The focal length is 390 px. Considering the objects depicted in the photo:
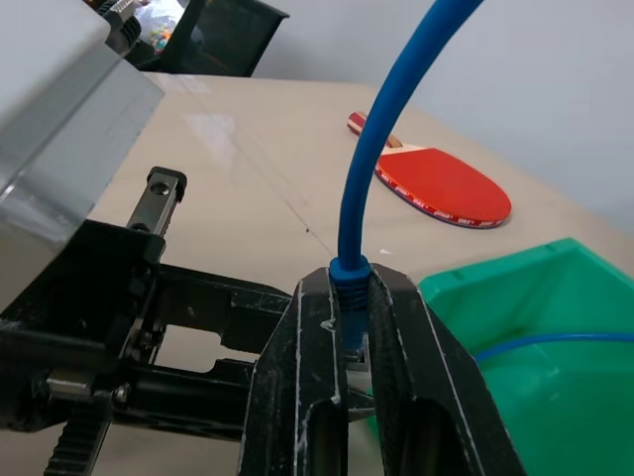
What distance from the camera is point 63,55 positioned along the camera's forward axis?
63mm

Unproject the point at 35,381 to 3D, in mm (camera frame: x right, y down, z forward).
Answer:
(-64, 33, 89)

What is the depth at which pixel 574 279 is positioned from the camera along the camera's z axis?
246 mm

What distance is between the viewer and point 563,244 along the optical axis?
23.8cm

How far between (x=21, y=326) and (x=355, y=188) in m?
0.076

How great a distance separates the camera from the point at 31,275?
6.2 cm

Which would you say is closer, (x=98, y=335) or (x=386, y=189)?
(x=98, y=335)

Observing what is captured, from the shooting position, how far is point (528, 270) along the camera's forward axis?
21.7cm

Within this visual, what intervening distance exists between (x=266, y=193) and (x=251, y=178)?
0.028 metres

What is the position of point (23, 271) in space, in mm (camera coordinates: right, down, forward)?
(-45, 5, 61)

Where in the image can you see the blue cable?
(369, 169)

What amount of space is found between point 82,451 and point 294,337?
6.9 centimetres

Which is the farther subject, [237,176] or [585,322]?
[237,176]

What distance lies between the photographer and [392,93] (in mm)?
69

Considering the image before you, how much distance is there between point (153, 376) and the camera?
0.330 feet

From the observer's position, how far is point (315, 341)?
66 millimetres

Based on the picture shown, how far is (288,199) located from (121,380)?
272 mm

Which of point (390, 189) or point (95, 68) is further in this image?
point (390, 189)
